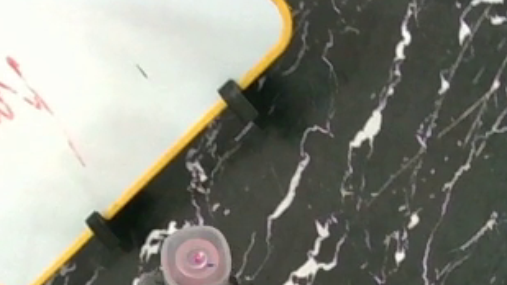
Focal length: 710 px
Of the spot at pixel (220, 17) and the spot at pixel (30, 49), the spot at pixel (30, 49) is higher.
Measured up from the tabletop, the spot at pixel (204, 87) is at 5 centimetres.
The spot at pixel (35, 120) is 9 centimetres above the tabletop.
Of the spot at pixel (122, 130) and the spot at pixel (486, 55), the spot at pixel (122, 130) is higher.
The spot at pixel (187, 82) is 5 centimetres above the tabletop.
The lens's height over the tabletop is 38 centimetres.
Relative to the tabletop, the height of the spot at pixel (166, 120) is 5 centimetres.
